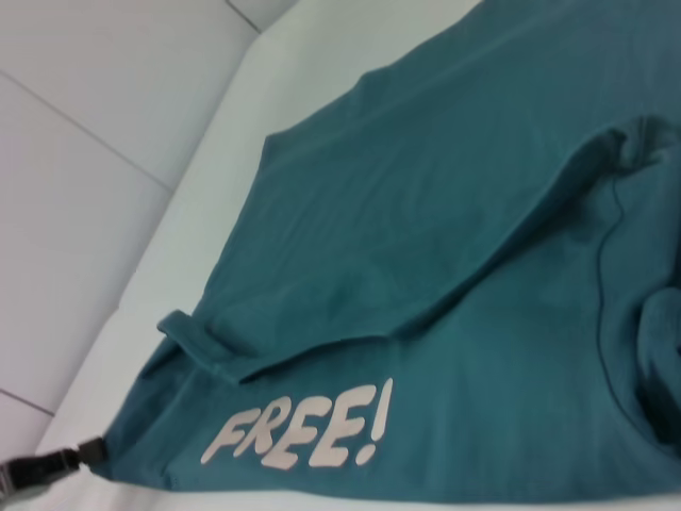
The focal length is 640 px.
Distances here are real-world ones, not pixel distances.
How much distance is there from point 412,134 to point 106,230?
0.594 metres

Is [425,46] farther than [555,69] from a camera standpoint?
Yes

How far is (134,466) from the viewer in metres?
0.554

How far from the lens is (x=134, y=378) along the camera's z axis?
69.5 centimetres

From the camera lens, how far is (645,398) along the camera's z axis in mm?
235

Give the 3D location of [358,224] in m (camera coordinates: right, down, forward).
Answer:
(0.009, -0.027, 0.514)

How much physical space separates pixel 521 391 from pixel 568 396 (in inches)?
1.16

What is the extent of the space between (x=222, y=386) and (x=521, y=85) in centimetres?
32.6

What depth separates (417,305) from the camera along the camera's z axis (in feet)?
1.227

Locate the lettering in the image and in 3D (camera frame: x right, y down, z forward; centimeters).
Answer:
(299, 431), at (-3.0, 11.1, 41.2)

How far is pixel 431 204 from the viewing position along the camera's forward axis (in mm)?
451

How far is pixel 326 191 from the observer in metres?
0.595

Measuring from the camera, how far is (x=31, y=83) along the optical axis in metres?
0.927

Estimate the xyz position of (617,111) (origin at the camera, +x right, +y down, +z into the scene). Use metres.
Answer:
(0.151, -0.082, 0.364)

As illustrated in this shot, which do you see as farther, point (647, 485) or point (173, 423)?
point (173, 423)

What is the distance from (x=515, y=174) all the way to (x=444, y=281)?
82 mm

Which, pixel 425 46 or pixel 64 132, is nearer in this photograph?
pixel 425 46

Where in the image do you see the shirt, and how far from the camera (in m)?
[447, 213], 0.430 m

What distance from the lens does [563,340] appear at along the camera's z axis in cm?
27.8
